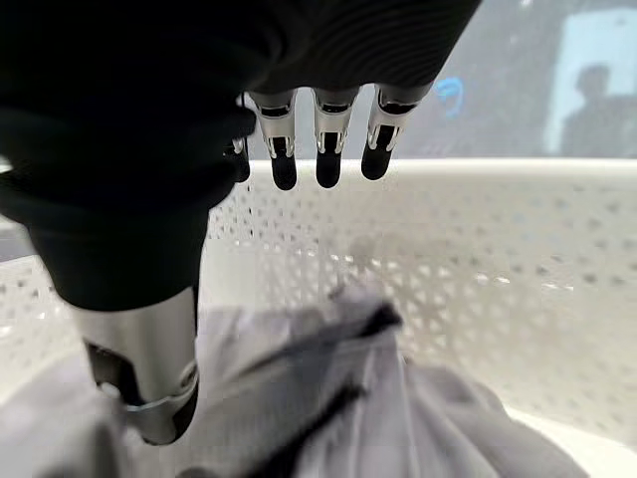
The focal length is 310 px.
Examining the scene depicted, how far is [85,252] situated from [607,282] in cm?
22.2

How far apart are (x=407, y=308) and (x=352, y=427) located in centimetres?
12.7

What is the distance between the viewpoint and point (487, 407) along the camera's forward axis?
12.6 cm

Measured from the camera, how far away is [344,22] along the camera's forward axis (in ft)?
0.20

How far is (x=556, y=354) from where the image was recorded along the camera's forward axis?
0.18 meters

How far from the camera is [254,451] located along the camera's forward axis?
0.395 ft

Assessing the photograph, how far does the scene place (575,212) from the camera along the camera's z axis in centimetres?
16.2

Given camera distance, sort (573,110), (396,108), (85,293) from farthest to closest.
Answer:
1. (573,110)
2. (396,108)
3. (85,293)

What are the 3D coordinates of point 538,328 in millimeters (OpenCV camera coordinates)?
(137, 43, 185)

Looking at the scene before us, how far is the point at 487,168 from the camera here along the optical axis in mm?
179

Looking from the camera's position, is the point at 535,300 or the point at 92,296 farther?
the point at 535,300

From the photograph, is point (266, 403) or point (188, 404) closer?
point (188, 404)

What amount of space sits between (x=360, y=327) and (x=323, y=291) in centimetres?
11.4

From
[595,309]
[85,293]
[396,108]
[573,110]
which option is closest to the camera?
[85,293]

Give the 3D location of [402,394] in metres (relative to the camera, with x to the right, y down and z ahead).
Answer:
(0.039, 0.056, 0.124)

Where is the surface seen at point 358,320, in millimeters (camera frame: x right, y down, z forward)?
(28, 34, 160)

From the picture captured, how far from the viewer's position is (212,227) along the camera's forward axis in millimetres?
320

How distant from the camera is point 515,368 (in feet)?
0.65

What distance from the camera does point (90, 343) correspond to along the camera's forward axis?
0.07 meters

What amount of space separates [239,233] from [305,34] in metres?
0.26

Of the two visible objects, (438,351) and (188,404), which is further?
(438,351)

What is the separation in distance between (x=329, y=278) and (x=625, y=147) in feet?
1.30

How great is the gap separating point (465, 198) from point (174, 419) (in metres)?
0.18
